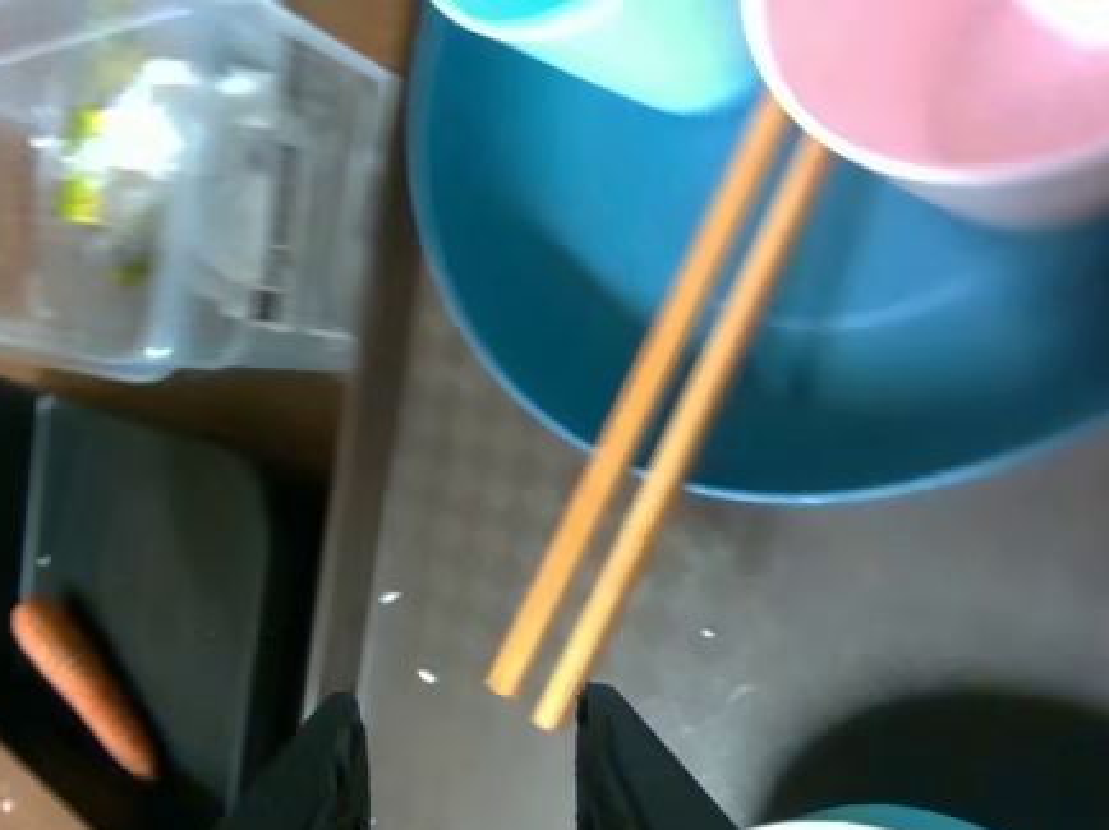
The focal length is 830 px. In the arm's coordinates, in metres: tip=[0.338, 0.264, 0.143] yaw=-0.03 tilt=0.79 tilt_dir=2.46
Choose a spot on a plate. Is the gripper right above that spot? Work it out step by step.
Plate: at (962, 340)
Going straight down, the gripper lands at: (822, 599)
Gap right in the image ~ 0.033 m
Gap up in the image ~ 0.063 m
Image right, in the arm's axes = (cos(yaw), sin(yaw)) = (cos(-0.03), sin(-0.03)) = (1.000, -0.030)
Image up, in the arm's axes = (-sin(yaw), cos(yaw)) = (0.030, 1.000)
Move = gap right * image right + gap up * image up = 0.033 * (1.000, -0.030) + 0.063 * (0.030, 1.000) = (0.035, 0.062) m
New position = tip + move = (0.338, 0.264) + (0.035, 0.062) = (0.373, 0.326) m
Distance to move = sqrt(0.035**2 + 0.062**2) = 0.071 m
Lined up (within 0.02 m)? 0.071 >= 0.02, so no
